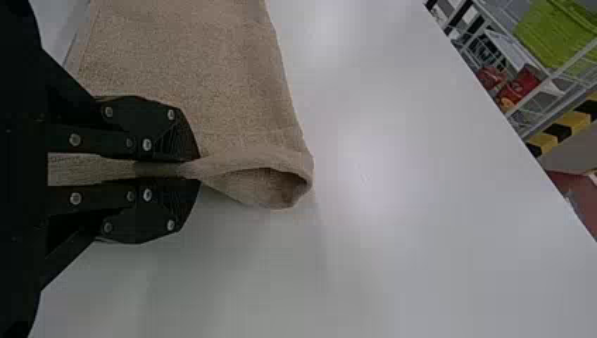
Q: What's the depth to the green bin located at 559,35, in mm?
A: Estimated at 1241 millimetres.
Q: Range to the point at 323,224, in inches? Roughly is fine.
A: The point at 323,224 sits about 10 inches away.
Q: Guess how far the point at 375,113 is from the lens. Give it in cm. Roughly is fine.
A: Roughly 36 centimetres from the viewpoint.
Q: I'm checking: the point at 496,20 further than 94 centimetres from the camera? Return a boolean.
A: true
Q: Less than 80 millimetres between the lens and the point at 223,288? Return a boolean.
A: false
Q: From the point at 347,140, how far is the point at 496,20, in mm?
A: It's about 1572 millimetres.
